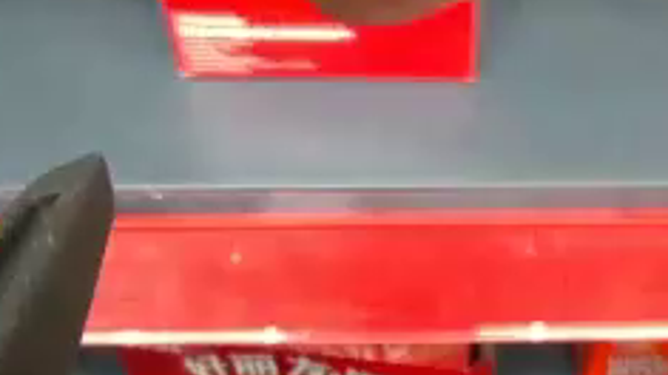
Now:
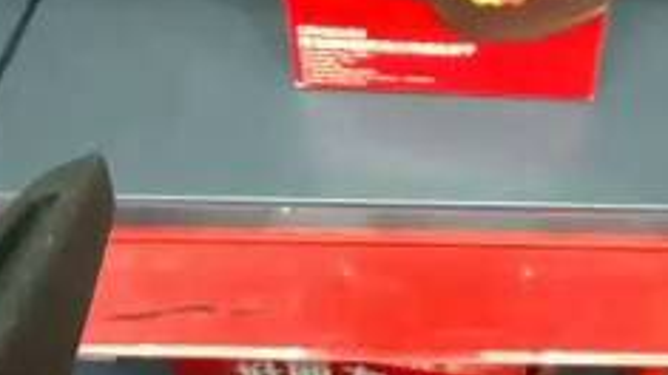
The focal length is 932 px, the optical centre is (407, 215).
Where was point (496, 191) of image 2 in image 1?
[371, 174]
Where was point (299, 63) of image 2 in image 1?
[181, 53]
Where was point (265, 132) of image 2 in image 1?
[147, 122]
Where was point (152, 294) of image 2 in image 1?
hidden
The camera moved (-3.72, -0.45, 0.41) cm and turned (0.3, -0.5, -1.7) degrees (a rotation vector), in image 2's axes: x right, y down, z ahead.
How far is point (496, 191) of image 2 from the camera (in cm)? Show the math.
In image 1: (371, 174)
Lens distortion: small
Corrected for the turn = (371, 174) rotated by (-0.3, 0.5, 1.7) degrees = (380, 178)
Parallax in x = 380 - 496 = -116 px
Pixels from centre = 380 - 407 = -27 px
Depth = (focal length · move right - pixels from centre · move ahead) / parallax = (932 · (-3.72) - (-27) · 0.41) / (-116) = (-3467.04 - (-11.07)) / (-116) = -3455.97 / (-116) = 29.8 cm
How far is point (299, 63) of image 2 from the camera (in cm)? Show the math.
In image 1: (181, 53)
Lens distortion: small
Corrected for the turn = (181, 53) rotated by (-0.3, 0.5, 1.7) degrees = (195, 52)
Parallax in x = 195 - 299 = -104 px
Pixels from centre = 195 - 407 = -212 px
Depth = (focal length · move right - pixels from centre · move ahead) / parallax = (932 · (-3.72) - (-212) · 0.41) / (-104) = (-3467.04 - (-86.92)) / (-104) = -3380.12 / (-104) = 32.5 cm
